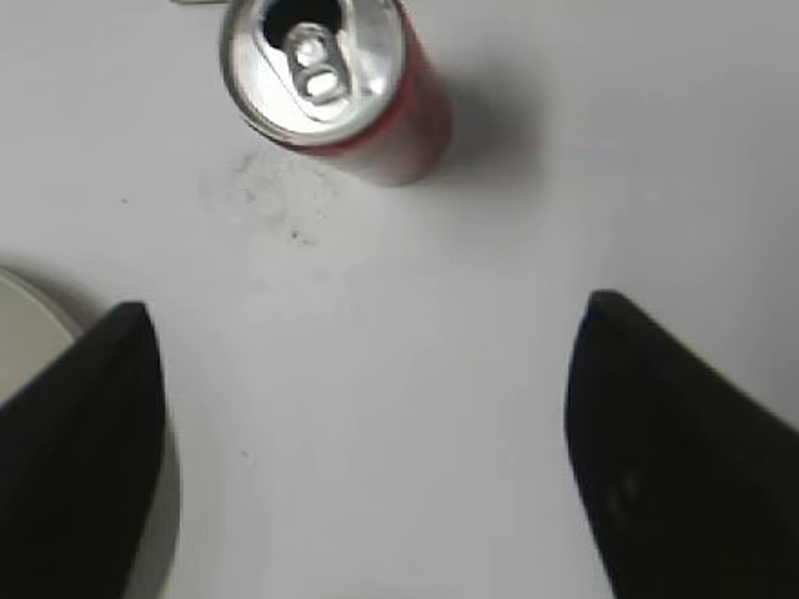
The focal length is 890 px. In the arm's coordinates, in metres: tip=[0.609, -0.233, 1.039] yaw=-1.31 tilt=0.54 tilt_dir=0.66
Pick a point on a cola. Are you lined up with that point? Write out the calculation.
Cola: pixel (333, 71)
Where the gripper would land: (494, 288)
Error right in the image ≈ -0.033 m
Error up in the image ≈ 0.064 m
Image right, in the arm's axes = (cos(yaw), sin(yaw)) = (cos(-1.31), sin(-1.31)) = (0.258, -0.966)
Image up, in the arm's axes = (-sin(yaw), cos(yaw)) = (0.966, 0.258)
Move = error right · image right + error up · image up = -0.033 · (0.258, -0.966) + 0.064 · (0.966, 0.258) = (0.053, 0.048) m
Target = tip + move = (0.609, -0.233) + (0.053, 0.048) = (0.662, -0.185) m
Distance to move = √(0.053² + 0.048²) = 0.072 m
Lined up (within 0.02 m)? 0.072 ≥ 0.02, so no
